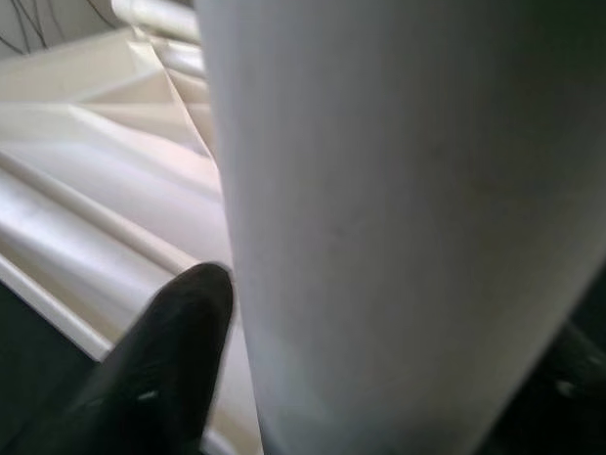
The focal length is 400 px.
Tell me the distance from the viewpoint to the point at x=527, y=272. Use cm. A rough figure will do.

6 centimeters

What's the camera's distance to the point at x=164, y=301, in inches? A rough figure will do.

3 inches

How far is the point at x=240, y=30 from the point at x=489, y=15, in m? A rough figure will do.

0.04 meters

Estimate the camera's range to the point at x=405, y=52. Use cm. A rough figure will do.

4 centimeters

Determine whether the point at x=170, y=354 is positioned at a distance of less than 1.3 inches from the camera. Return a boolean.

False

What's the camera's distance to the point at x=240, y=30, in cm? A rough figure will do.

6 centimeters

